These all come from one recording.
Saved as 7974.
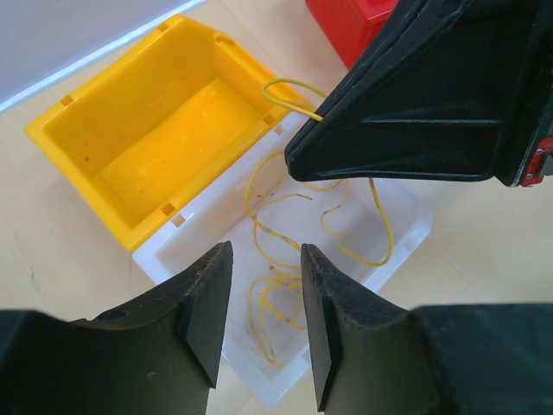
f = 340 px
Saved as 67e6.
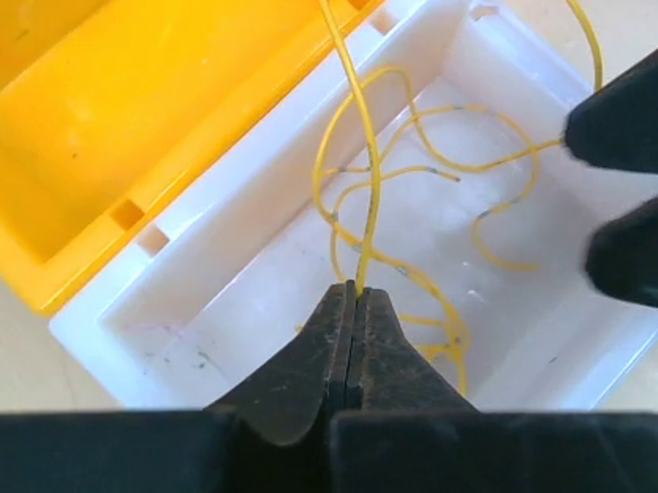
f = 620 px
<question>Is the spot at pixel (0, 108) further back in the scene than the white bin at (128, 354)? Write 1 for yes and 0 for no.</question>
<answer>1</answer>
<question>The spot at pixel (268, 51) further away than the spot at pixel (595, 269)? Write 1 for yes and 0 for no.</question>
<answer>1</answer>
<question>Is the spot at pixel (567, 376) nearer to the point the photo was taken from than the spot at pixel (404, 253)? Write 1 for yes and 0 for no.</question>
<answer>1</answer>
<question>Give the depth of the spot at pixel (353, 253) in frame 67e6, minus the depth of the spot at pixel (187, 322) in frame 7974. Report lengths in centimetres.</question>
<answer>16.1</answer>
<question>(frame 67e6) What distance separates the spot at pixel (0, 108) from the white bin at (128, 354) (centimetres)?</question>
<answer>14.2</answer>
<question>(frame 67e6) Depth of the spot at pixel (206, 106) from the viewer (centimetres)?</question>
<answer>25.2</answer>
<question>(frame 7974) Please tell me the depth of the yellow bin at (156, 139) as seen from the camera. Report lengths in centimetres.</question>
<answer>30.5</answer>
